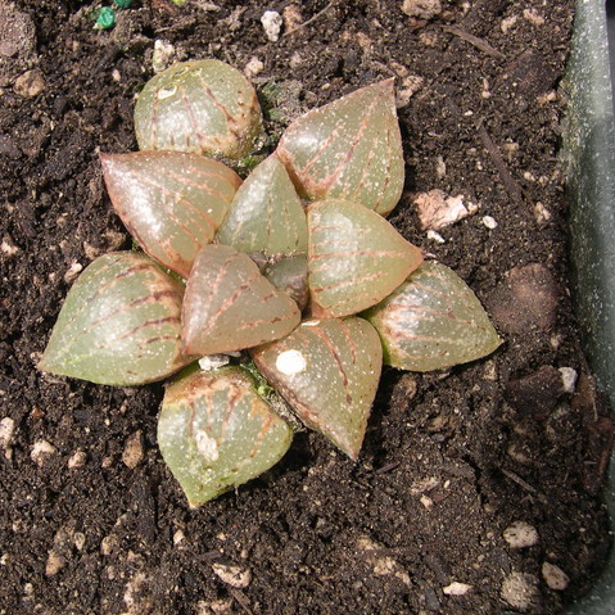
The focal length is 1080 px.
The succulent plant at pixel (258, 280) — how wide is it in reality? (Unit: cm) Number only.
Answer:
4.5
